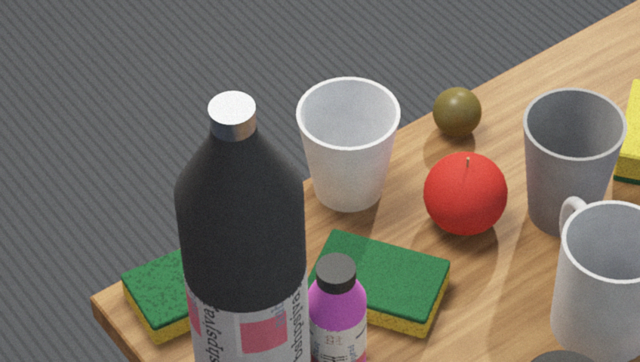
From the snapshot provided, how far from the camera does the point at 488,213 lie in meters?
1.290

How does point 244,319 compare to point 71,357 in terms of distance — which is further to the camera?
point 71,357

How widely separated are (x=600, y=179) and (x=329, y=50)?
1333mm

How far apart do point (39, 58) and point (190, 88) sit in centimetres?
26.5

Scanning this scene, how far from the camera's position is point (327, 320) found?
1.166m

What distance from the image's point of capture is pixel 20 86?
8.269 feet

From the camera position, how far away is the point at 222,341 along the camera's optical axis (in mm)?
1108

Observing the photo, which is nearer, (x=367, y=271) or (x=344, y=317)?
(x=344, y=317)

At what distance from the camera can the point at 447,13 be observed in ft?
8.602

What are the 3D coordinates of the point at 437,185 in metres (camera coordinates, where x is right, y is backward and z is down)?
(0.097, -1.293, 0.004)

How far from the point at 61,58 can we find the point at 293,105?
40.2cm

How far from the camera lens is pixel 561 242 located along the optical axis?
1190 mm

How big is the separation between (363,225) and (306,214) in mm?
51

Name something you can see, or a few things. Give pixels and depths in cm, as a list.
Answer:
- mug [589, 298]: 118.1 cm
- bottle [243, 243]: 102.5 cm

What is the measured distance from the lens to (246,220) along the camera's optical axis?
1.018m

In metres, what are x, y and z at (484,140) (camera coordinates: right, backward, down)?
(0.149, -1.404, -0.036)

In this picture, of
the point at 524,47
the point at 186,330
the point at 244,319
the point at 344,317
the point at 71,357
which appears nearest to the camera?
the point at 244,319

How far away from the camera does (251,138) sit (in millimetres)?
1001
